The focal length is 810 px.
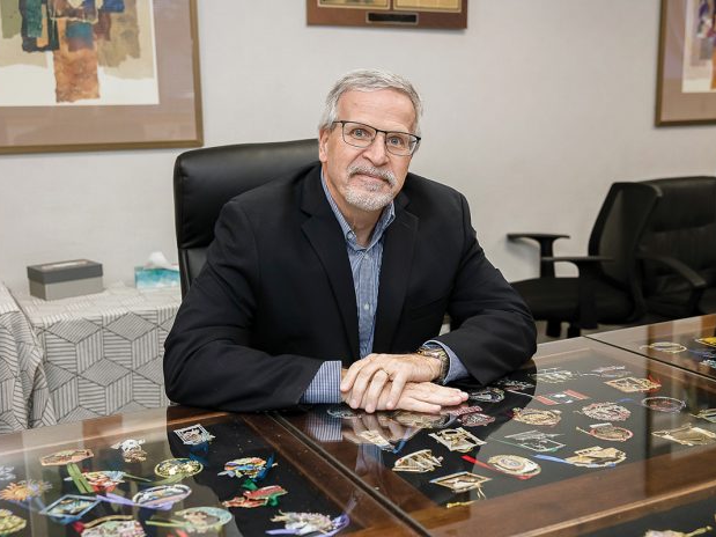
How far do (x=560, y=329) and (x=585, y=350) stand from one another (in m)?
2.01

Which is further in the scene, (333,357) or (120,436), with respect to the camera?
(333,357)

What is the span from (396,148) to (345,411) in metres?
0.67

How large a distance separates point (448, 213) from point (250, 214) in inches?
20.0

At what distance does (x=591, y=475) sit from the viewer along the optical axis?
3.69 ft

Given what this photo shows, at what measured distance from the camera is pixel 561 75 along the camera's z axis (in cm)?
396

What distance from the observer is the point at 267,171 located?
2148 millimetres

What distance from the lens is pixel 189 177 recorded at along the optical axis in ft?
6.84

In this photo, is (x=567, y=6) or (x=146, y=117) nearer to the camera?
(x=146, y=117)

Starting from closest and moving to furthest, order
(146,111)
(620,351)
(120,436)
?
(120,436) → (620,351) → (146,111)

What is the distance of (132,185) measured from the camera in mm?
3223

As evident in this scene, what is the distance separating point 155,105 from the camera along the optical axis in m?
3.20

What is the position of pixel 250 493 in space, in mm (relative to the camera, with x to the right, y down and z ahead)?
(-144, 300, 1084)

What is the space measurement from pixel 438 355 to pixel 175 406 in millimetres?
513

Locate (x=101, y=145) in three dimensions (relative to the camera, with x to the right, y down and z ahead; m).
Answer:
(-0.99, -0.47, 3.13)

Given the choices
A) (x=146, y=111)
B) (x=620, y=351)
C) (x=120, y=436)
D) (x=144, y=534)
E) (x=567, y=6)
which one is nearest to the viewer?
(x=144, y=534)

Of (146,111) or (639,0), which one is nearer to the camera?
(146,111)

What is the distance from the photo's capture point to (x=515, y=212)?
3.98 meters

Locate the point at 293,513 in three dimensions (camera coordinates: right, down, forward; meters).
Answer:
(-0.08, 0.31, 1.03)

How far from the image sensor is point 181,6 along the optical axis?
316cm

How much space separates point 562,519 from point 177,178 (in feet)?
4.66

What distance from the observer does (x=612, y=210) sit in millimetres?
3766

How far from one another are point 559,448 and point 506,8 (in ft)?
9.78
